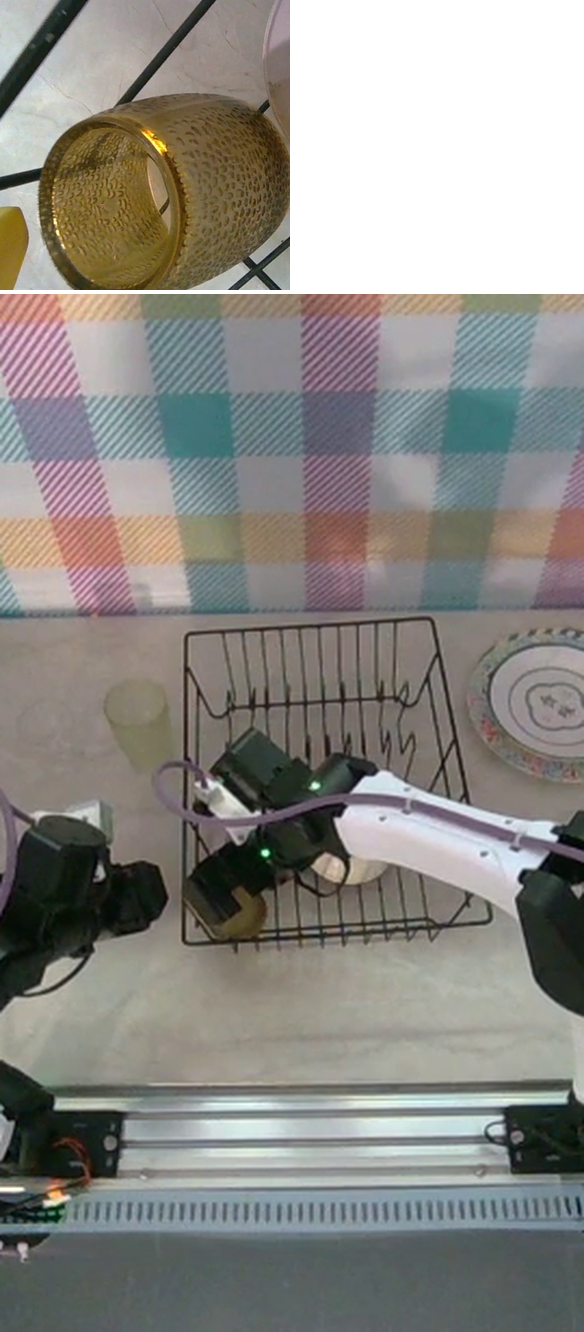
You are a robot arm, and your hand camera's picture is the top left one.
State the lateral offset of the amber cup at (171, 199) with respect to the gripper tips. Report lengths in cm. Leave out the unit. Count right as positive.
-0.4

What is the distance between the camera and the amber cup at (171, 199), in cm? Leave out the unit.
8.0

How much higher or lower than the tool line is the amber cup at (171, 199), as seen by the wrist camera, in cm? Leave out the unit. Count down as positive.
-1.5

